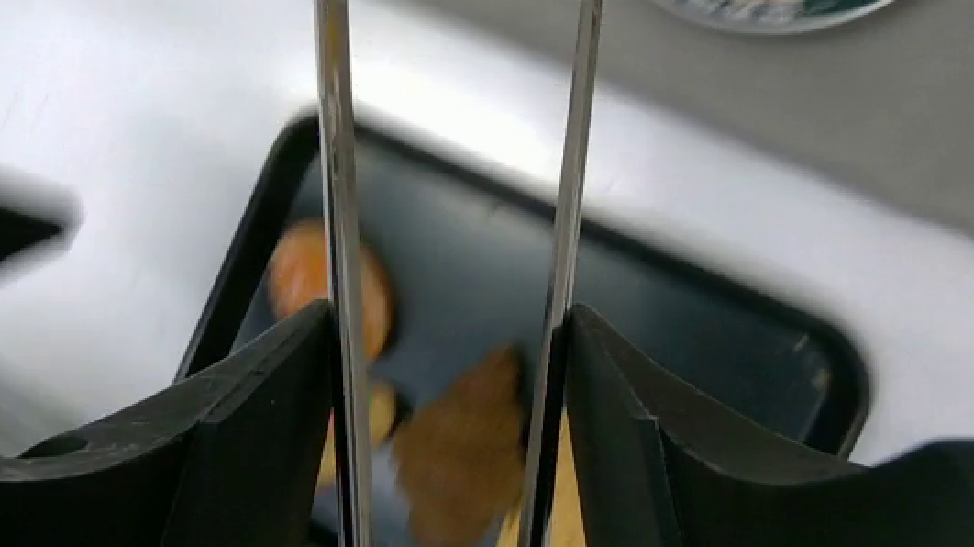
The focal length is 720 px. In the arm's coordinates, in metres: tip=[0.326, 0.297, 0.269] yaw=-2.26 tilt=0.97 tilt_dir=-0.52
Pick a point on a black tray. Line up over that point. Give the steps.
Black tray: at (463, 241)
Spot straight below the gripper: (582, 298)
Error right in the picture: about -0.067 m
Error up in the picture: about 0.032 m
Picture right, in the arm's axes = (cos(yaw), sin(yaw)) = (cos(-2.26), sin(-2.26)) = (-0.636, -0.772)
Picture up, in the arm's axes = (-sin(yaw), cos(yaw)) = (0.772, -0.636)
Move = error right * picture right + error up * picture up = -0.067 * (-0.636, -0.772) + 0.032 * (0.772, -0.636) = (0.067, 0.031) m
New position = tip + move = (0.326, 0.297) + (0.067, 0.031) = (0.393, 0.328) m
Length of the move = sqrt(0.067^2 + 0.031^2) = 0.074 m
Lined up already (within 0.02 m)? 0.074 >= 0.02, so no
